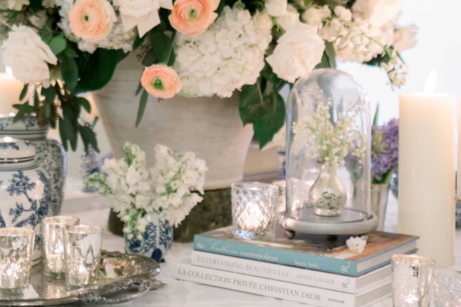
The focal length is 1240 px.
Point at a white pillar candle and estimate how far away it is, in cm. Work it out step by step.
Position in the image: (428, 173)
Endpoints: (430, 83), (436, 266)
Span in the image = √((436 − 430)² + (266 − 83)²) = 183 px
True span ≈ 24.7 cm
Distance from the camera = focal length × true span ÷ span in the image = 1240 × 24.7 ÷ 183 = 167.4 cm
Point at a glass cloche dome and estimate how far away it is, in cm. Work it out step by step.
Position in the image: (327, 157)
Endpoints: (327, 68), (329, 233)
Span in the image = √((329 − 327)² + (233 − 68)²) = 165 px
True span ≈ 22.5 cm
Distance from the camera = focal length × true span ÷ span in the image = 1240 × 22.5 ÷ 165 = 169.1 cm
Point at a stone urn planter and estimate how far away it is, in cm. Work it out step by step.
Position in the image: (179, 135)
Endpoints: (113, 78), (230, 187)
Span in the image = √((230 − 113)² + (187 − 78)²) = 160 px
True span ≈ 23.0 cm
Distance from the camera = focal length × true span ÷ span in the image = 1240 × 23.0 ÷ 160 = 178.2 cm
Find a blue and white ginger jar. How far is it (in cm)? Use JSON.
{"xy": [4, 192], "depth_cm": 158.6}
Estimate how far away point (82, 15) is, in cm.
161.1
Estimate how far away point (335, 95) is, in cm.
171.6
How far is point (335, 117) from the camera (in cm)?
170.9
